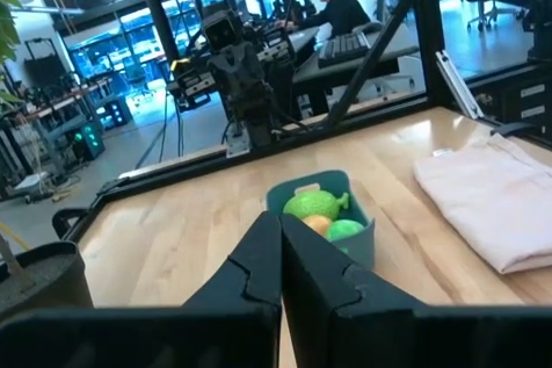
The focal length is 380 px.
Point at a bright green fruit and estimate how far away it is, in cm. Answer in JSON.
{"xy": [310, 203], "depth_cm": 45.4}
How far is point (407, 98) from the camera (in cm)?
78.3
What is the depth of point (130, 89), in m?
5.02
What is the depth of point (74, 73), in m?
4.75
